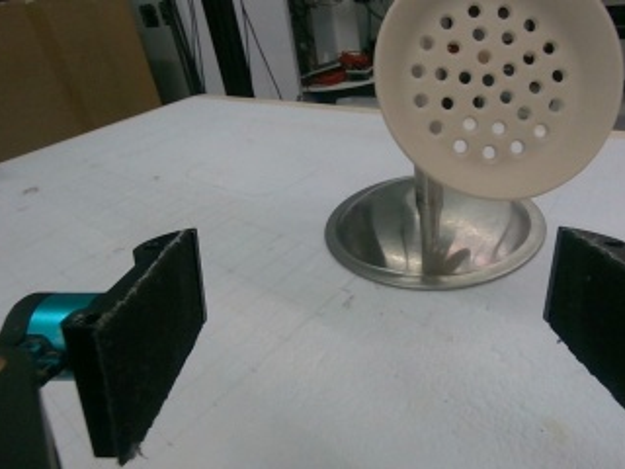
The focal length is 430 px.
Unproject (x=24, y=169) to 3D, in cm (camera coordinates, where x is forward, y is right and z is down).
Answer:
(57.4, -38.1, -8.7)

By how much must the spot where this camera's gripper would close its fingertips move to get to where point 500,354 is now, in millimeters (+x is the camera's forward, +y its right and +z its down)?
(73, 71, 47)

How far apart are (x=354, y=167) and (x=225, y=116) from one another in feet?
1.055

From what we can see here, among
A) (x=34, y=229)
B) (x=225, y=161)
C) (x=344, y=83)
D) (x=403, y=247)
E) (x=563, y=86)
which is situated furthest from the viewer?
(x=344, y=83)

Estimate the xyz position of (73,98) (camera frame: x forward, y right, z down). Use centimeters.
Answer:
(179.0, -99.0, -56.3)

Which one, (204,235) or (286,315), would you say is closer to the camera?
(286,315)

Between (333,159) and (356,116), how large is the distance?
0.136 m

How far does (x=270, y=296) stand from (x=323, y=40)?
3.118m

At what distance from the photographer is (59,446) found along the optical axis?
0.628 feet

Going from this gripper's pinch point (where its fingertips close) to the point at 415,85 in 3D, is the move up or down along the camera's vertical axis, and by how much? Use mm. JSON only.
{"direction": "up", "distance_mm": 83}

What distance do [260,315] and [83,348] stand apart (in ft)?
0.587

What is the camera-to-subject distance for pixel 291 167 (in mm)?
415

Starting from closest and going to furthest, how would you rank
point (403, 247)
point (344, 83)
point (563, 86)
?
point (563, 86) → point (403, 247) → point (344, 83)

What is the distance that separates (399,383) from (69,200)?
403 mm

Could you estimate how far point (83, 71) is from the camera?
1.775 meters

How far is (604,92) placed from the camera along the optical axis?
0.189 metres

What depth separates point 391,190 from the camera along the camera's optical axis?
32.4 cm

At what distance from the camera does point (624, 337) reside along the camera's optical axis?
2.86 inches

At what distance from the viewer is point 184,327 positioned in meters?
0.088

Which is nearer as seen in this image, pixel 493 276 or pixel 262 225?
pixel 493 276

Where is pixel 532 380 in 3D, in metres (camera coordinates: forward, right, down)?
(0.171, 0.091, 0.060)

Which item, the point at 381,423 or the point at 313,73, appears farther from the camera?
the point at 313,73

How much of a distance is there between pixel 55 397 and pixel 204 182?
245 millimetres

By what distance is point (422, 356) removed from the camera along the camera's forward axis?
193mm

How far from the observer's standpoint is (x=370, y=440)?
16.4 cm

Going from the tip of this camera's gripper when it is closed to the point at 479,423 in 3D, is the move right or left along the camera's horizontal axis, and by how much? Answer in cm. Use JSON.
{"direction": "right", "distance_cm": 5.1}

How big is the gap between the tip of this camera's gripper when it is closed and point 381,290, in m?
0.131
